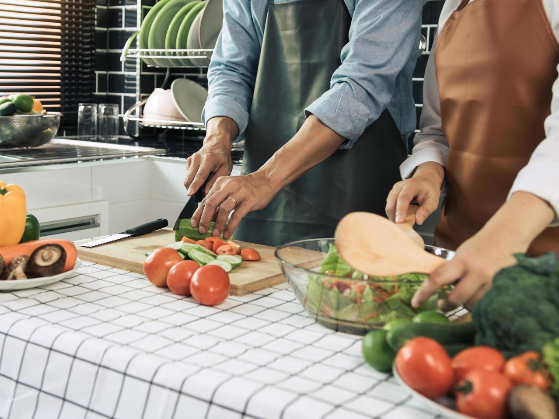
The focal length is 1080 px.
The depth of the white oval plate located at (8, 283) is 5.5 feet.
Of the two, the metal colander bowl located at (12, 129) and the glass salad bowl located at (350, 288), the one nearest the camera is the glass salad bowl.
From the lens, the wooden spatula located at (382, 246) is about 4.8 feet away.
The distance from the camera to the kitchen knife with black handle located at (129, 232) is 6.8 feet.
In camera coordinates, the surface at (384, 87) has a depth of 7.1 feet.
